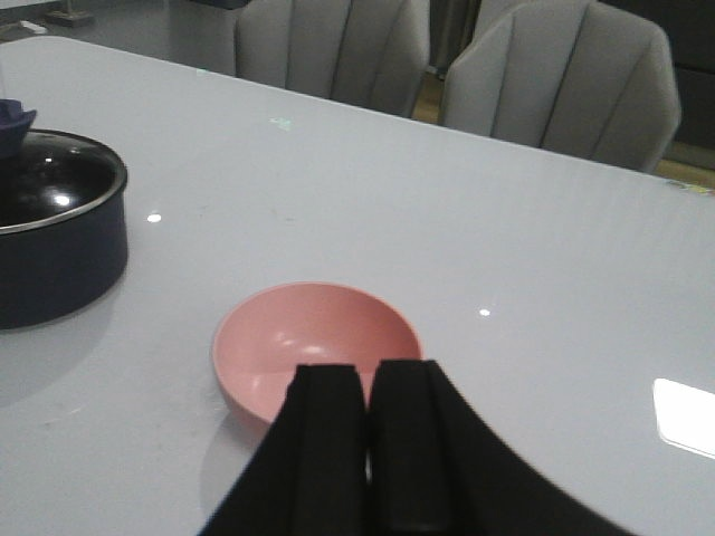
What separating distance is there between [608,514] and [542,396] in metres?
0.094

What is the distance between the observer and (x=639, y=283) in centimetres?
57.2

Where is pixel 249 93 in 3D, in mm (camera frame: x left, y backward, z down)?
(173, -914, -268)

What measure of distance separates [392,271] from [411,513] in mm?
464

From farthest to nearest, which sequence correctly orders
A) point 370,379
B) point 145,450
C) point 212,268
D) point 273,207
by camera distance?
1. point 273,207
2. point 212,268
3. point 370,379
4. point 145,450

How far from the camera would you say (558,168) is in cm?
80.0

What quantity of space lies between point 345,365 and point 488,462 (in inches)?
1.45

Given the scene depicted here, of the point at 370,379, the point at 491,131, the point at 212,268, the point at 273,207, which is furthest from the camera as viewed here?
the point at 491,131

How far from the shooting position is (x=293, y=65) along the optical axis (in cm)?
134.7

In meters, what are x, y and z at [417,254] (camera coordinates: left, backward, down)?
(-0.065, -0.566, -0.001)

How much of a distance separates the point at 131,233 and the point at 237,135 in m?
0.278

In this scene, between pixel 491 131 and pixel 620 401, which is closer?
pixel 620 401

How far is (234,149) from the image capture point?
0.728 metres

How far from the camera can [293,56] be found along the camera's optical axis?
1.337 metres

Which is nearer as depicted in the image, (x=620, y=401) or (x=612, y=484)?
(x=612, y=484)

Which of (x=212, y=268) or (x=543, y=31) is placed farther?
(x=543, y=31)

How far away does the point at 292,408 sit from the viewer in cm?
9.5

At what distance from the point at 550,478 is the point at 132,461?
263 millimetres

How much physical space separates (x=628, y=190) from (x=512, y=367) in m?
0.445

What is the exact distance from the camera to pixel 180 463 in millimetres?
338

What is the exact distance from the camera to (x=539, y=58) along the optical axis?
3.878ft

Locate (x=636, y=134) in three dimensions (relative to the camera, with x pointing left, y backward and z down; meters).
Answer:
(-0.558, -1.099, -0.239)

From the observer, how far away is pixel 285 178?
674 mm
